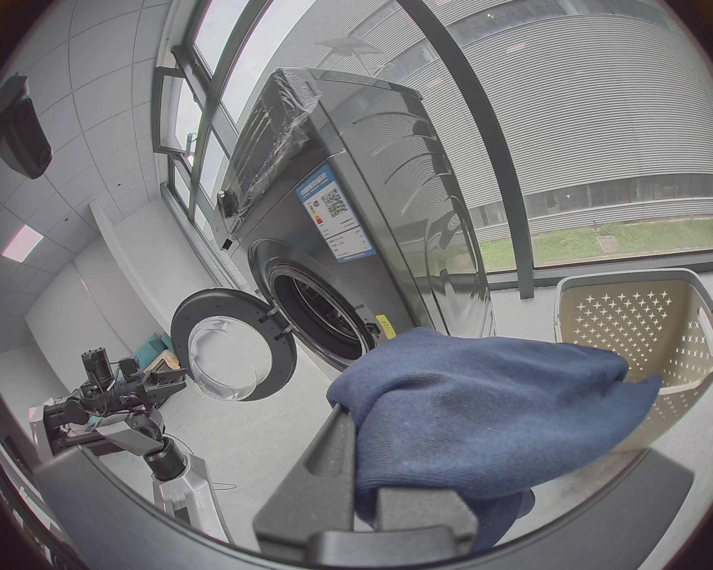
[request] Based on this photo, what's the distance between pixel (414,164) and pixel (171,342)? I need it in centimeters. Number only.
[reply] 87.1
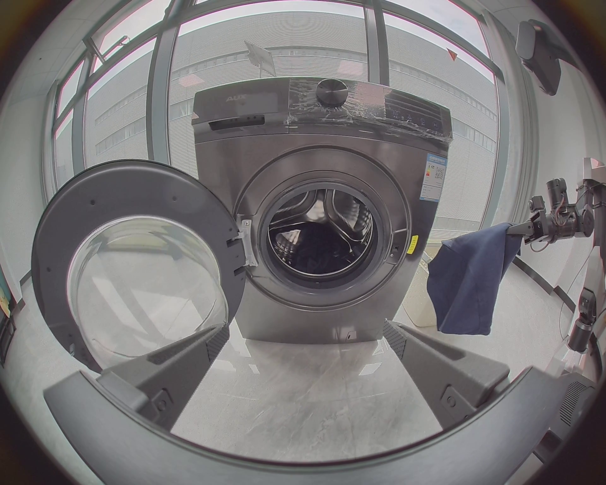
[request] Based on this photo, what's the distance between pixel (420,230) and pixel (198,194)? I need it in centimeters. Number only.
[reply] 50.0
